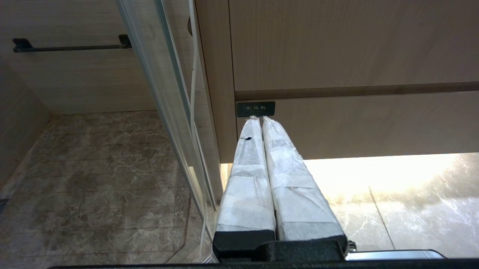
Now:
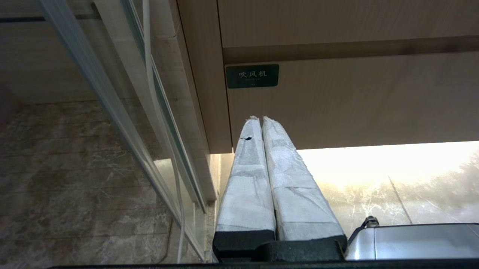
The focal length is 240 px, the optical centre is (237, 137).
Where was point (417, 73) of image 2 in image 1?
[378, 107]
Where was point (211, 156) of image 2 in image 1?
[221, 165]
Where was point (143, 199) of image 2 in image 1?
[163, 199]
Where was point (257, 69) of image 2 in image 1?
[259, 105]
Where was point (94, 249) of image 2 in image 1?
[126, 239]
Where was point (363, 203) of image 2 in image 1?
[344, 203]
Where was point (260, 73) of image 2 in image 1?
[261, 107]
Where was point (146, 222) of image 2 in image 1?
[167, 218]
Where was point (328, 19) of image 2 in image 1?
[309, 74]
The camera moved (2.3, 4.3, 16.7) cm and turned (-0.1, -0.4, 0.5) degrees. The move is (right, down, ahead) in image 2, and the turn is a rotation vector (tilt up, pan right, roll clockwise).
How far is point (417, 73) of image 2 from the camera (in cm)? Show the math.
In image 1: (378, 107)
Lens distortion: too large to triangulate
Estimated depth ≈ 47.2 cm
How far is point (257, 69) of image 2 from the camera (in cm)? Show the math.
In image 1: (259, 105)
Lens distortion: small
Without the rotation = (259, 105) rotated by (0.1, 0.4, -0.5) degrees = (260, 104)
Disparity in y = 104 − 69 = 35 px
Pixels from centre = 104 − 137 = -33 px
Depth = (focal length × move down − pixels from centre × move ahead) / disparity = (240 × 4.3 − (-33) × 16.7) / 35 = (1032 − (-551.1)) / 35 = 1583.1 / 35 = 45.2 cm
